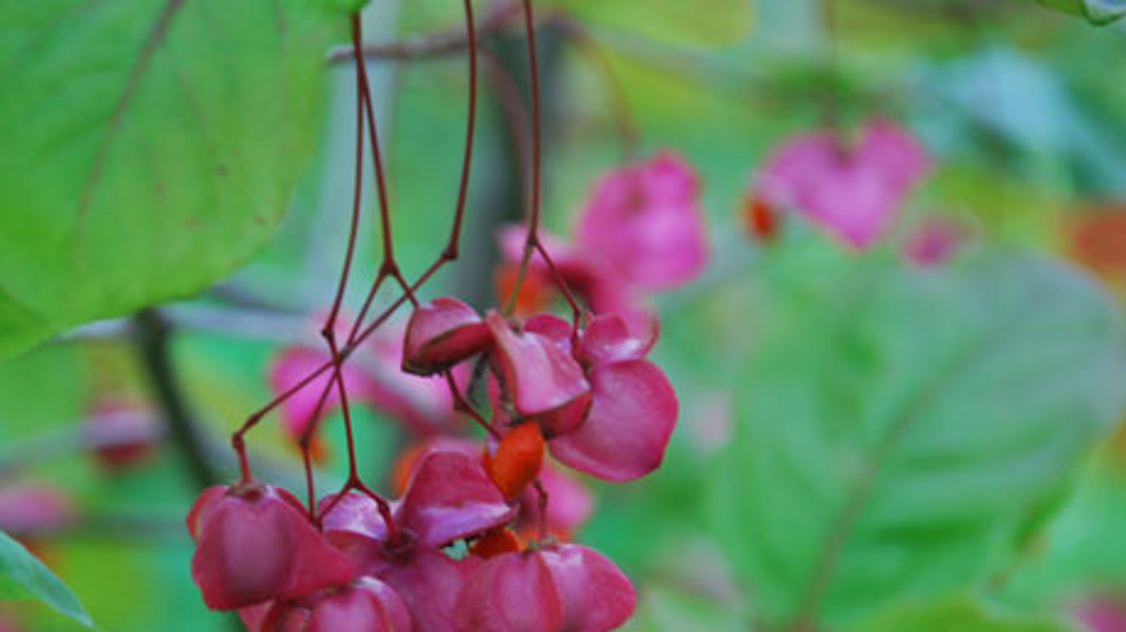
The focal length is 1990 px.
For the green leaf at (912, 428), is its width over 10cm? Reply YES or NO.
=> NO
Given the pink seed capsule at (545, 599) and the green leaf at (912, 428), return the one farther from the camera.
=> green leaf
